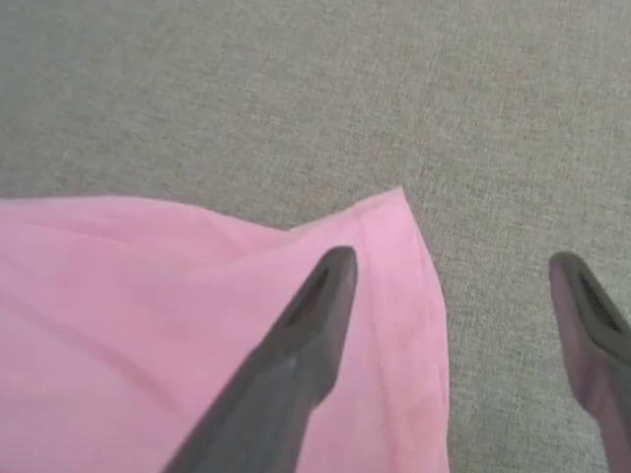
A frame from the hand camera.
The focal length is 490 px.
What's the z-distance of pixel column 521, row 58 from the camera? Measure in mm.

194

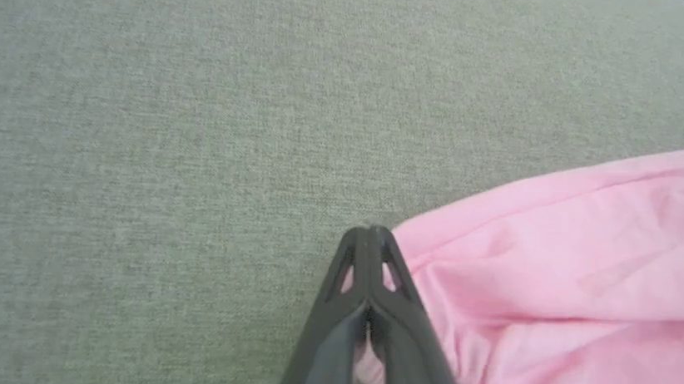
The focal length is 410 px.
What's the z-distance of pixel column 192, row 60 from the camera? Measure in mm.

162

